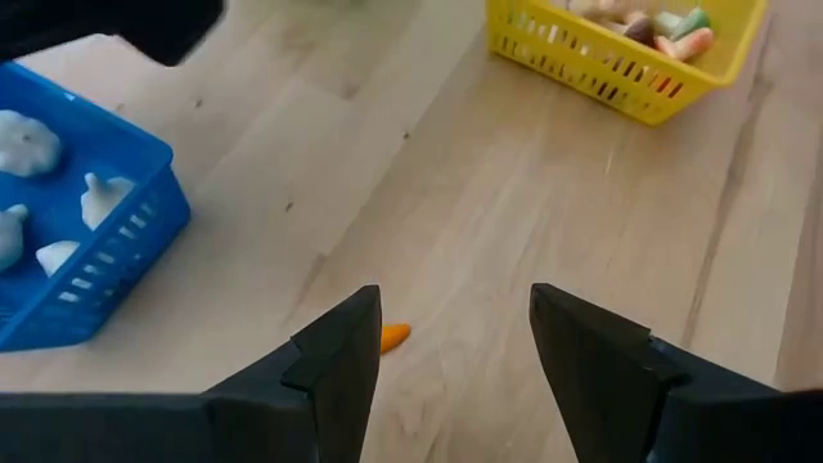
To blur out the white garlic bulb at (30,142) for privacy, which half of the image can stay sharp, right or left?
right
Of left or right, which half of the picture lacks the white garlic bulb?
right
